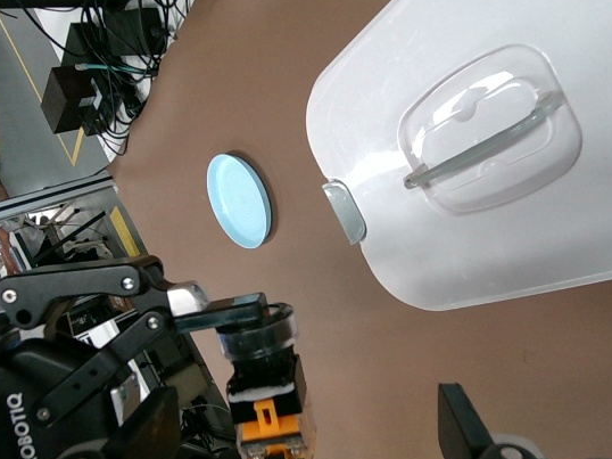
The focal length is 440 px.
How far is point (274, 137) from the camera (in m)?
0.703
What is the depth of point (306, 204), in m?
0.706
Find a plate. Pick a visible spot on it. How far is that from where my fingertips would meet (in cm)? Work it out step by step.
Where the fingertips would meet: pixel (308, 392), depth ≈ 16.4 cm
Plate: pixel (237, 193), depth ≈ 82.7 cm
Ahead = object depth − fingertip depth = 82.7 − 16.4 = 66.3 cm
Right of the fingertips ≈ -17.7 cm
Down from the fingertips ≈ -13.3 cm
Total distance = √(ahead² + right² + down²) = √(66.3² + (-17.7)² + (-13.3)²) = 69.9 cm
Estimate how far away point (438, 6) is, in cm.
29.6
